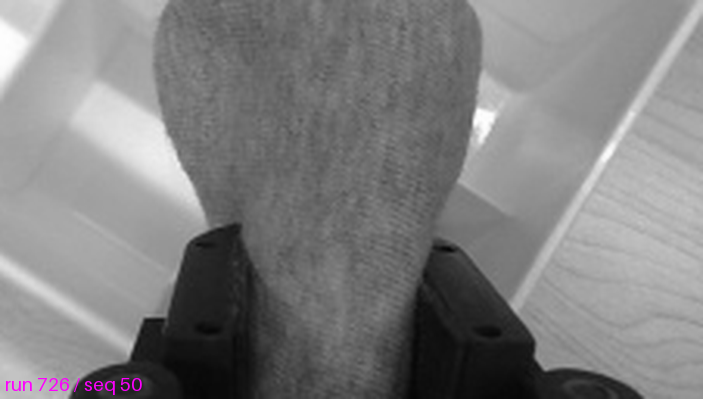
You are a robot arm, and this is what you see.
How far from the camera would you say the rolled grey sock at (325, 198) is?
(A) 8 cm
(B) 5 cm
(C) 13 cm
A
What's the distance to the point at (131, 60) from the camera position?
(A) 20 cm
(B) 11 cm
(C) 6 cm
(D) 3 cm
A
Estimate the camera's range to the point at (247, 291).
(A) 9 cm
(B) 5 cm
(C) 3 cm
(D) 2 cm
A
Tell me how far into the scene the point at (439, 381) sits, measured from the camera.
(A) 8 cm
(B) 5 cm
A
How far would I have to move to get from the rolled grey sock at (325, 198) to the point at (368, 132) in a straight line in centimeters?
1 cm
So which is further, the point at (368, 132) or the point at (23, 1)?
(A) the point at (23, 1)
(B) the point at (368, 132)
A
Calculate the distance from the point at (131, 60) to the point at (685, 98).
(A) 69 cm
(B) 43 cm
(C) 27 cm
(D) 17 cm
D
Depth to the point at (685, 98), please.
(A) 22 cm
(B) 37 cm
A
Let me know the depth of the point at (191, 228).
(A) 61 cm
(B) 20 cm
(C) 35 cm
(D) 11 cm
B
